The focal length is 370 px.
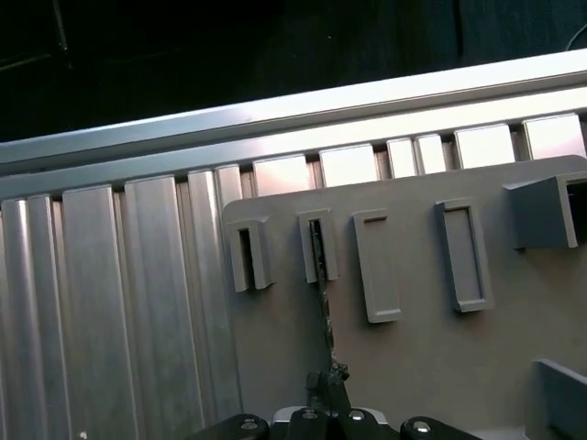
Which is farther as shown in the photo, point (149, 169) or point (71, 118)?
point (71, 118)

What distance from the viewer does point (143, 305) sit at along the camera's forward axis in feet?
0.691

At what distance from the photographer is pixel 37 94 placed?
1.051 metres

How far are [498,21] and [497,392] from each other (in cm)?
114.2

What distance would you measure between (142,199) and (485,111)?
207mm

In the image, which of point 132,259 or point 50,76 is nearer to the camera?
point 132,259

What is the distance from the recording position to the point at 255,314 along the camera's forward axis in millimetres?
204

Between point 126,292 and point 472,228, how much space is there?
19.6 centimetres

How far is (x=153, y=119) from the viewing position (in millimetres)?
215

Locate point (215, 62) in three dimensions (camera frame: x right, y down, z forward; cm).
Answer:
(-21.5, -45.8, 102.0)

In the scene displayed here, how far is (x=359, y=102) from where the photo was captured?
0.211 meters

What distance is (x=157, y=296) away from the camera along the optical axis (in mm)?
211

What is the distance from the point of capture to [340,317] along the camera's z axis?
0.659 ft

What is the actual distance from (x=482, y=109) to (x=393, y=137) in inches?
2.15

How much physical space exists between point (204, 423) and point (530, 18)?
1.272 m

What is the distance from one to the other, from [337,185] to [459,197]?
2.67 inches

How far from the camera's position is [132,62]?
3.381ft

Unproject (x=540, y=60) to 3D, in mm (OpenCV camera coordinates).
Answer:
(144, -96, 208)

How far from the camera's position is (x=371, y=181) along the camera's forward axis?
8.04 inches

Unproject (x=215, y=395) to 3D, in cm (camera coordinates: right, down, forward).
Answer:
(-4.4, 9.8, 20.7)

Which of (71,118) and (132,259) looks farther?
(71,118)
